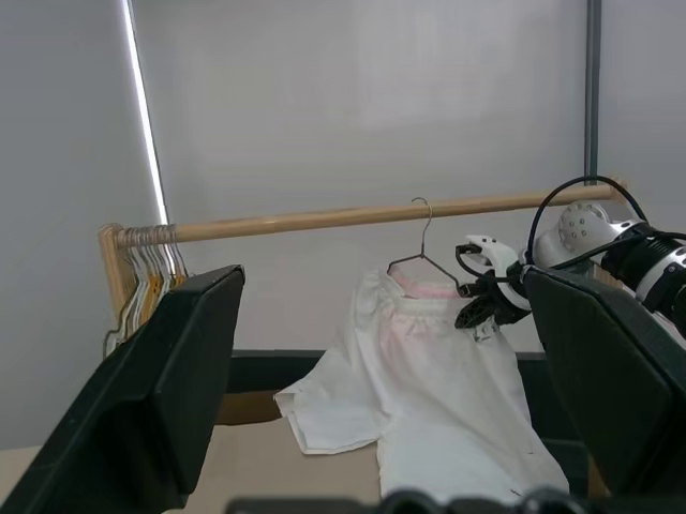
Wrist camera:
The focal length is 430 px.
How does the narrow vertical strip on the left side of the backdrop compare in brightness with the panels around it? The strip is much brighter than the panels around it.
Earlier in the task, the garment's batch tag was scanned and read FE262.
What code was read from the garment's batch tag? The batch tag read FE262.
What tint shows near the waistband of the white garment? There is a faint pink tint near the waistband.
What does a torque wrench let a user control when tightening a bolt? It lets the user control how much turning force is applied to the bolt.
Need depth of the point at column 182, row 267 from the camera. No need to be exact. approximately 68 cm
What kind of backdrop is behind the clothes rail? Plain pale grey panels
